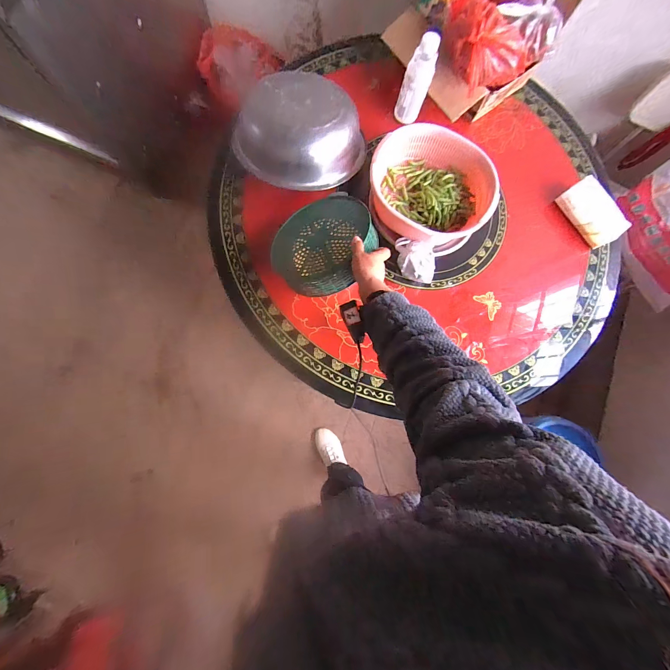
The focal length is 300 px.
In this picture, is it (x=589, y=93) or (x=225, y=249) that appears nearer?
(x=225, y=249)

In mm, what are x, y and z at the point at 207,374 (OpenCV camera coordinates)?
(-547, 170, 1272)

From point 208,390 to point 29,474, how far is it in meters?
0.776

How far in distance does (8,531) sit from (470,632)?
1.714 m

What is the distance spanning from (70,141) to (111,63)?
426 mm

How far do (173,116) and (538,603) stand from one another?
1786mm

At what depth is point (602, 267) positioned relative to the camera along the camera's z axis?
0.814 meters

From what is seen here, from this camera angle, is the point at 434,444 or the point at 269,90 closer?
the point at 434,444

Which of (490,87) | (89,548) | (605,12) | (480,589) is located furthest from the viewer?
(89,548)

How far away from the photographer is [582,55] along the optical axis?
0.984m

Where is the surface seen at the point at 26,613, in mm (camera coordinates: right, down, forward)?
(-1076, 972, 1039)

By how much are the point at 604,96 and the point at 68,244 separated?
7.202 feet

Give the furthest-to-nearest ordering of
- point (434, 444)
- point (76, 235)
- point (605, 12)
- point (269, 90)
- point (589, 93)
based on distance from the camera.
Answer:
point (76, 235) > point (589, 93) > point (605, 12) > point (269, 90) > point (434, 444)

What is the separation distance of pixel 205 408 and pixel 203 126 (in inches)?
51.33

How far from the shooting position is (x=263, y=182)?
720mm

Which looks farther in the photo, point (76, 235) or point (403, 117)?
point (76, 235)

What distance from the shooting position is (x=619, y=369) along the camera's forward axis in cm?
114.8

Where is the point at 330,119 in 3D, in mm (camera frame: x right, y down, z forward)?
(-10, -484, 669)

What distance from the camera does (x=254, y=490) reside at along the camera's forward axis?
1148mm

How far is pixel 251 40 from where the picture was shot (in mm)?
1279

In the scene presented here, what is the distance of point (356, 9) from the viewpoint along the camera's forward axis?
3.591ft

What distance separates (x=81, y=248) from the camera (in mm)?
1376

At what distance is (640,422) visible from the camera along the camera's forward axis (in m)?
1.143
